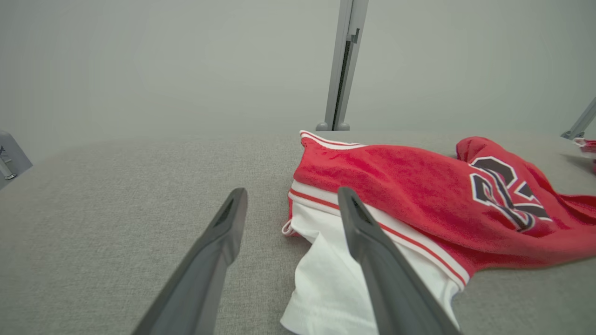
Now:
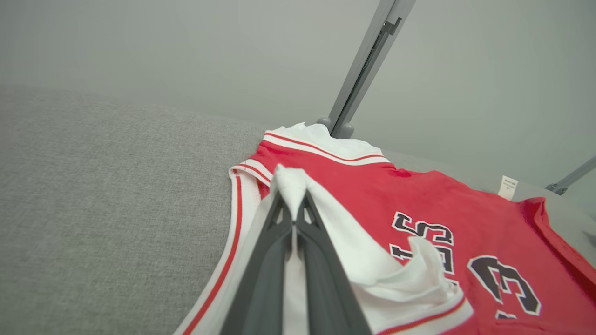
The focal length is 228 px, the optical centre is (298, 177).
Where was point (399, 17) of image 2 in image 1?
[358, 28]
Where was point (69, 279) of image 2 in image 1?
[166, 214]
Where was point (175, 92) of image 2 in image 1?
[199, 132]
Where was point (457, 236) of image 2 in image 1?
hidden
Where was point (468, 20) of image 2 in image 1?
[415, 13]
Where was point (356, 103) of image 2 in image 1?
[344, 104]
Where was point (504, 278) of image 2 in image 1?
hidden
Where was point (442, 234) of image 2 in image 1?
hidden
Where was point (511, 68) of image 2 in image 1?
[471, 38]
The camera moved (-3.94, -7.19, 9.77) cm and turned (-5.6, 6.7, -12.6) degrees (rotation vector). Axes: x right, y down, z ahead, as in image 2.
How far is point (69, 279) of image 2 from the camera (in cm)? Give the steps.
Same point in image 1: (166, 214)
Lens distortion: too large to triangulate
Depth ≈ 11.5 cm
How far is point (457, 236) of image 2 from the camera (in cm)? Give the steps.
Same point in image 1: hidden, so can't triangulate
Depth ≈ 22.3 cm
